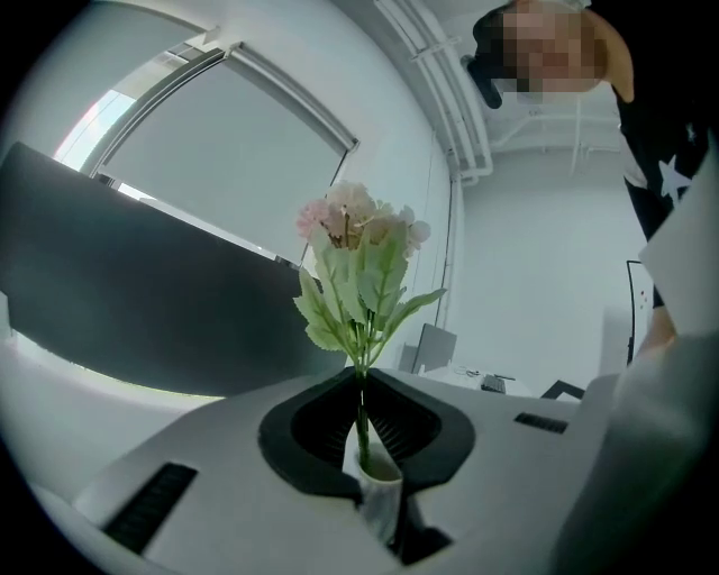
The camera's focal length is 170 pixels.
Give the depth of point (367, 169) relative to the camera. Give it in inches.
22.6
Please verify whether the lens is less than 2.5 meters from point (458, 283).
Yes.
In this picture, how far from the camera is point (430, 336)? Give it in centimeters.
76.2
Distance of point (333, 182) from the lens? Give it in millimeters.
650
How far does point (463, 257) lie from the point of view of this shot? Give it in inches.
58.2
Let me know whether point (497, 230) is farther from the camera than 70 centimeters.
Yes.
